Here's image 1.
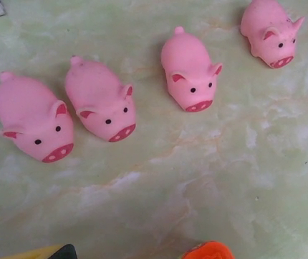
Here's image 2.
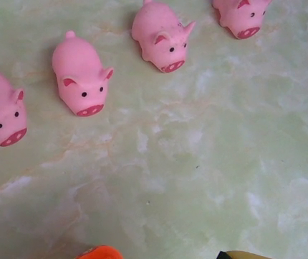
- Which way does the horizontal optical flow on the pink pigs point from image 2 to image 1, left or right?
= right
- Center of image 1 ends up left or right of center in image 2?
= left
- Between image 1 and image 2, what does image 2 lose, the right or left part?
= left
